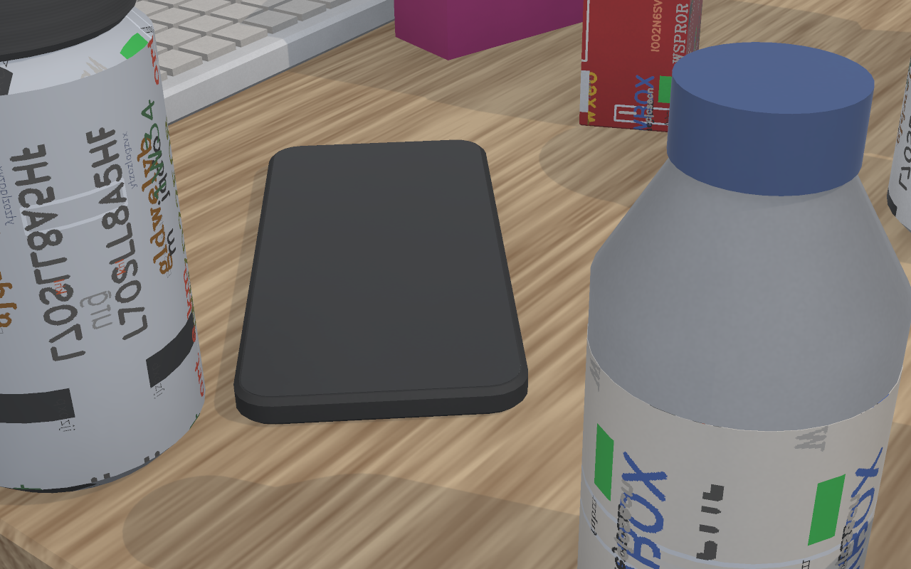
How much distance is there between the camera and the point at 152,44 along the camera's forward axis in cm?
26.6

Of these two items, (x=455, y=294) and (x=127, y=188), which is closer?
(x=127, y=188)

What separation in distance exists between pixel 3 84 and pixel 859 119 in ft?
0.508

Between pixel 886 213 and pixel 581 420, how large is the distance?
15.3 cm

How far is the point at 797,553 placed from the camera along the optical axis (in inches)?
8.17

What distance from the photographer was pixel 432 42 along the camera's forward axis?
53.8 centimetres

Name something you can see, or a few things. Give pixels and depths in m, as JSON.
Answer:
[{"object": "phone", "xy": [379, 288], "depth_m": 0.355}]

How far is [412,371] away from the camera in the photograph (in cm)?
31.9

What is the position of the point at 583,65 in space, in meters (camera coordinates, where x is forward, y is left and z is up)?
(0.459, -0.046, 0.079)

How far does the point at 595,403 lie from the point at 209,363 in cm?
15.3

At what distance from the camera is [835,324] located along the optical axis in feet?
0.620

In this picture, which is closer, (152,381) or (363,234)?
(152,381)

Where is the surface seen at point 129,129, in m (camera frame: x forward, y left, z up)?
(0.260, 0.067, 0.032)

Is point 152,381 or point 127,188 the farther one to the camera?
point 152,381

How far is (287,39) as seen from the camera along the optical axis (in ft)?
1.707

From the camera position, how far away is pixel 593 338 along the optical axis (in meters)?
0.211

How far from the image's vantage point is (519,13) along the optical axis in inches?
21.56

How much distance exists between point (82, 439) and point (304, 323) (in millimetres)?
76
